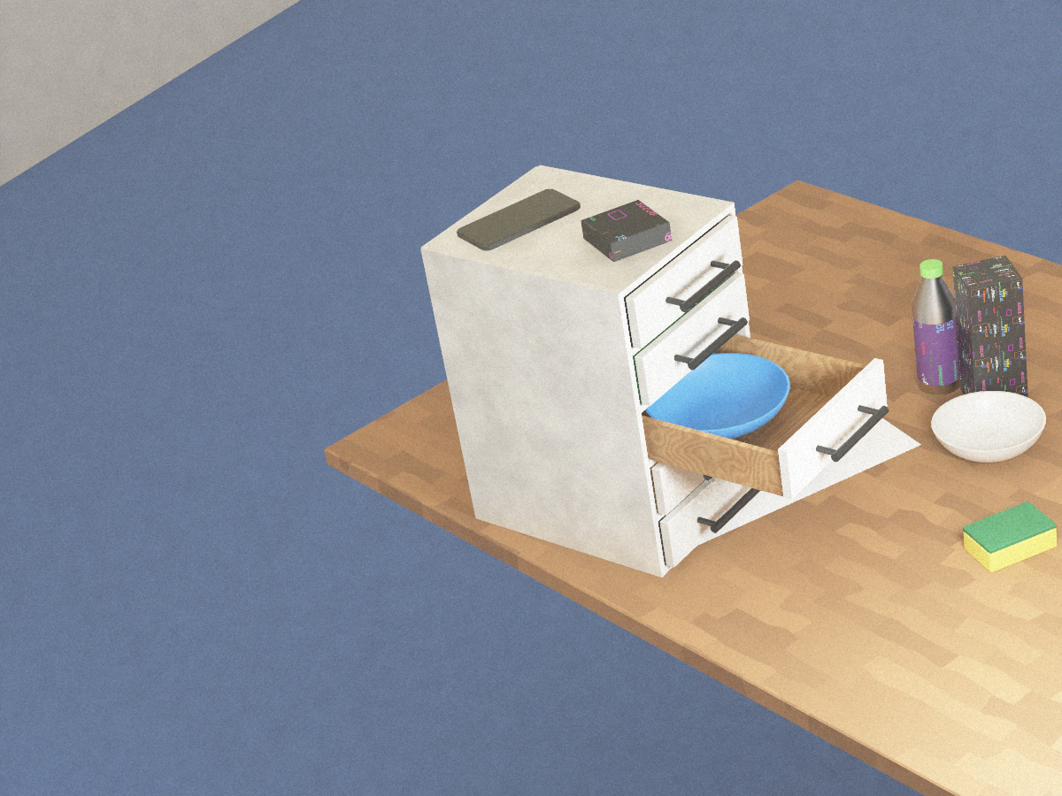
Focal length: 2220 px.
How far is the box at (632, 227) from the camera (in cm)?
268.1
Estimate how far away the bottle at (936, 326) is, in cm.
299.4
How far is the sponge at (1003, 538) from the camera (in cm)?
272.5
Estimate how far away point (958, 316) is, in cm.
300.4
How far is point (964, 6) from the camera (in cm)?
639.0
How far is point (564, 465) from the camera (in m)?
2.821
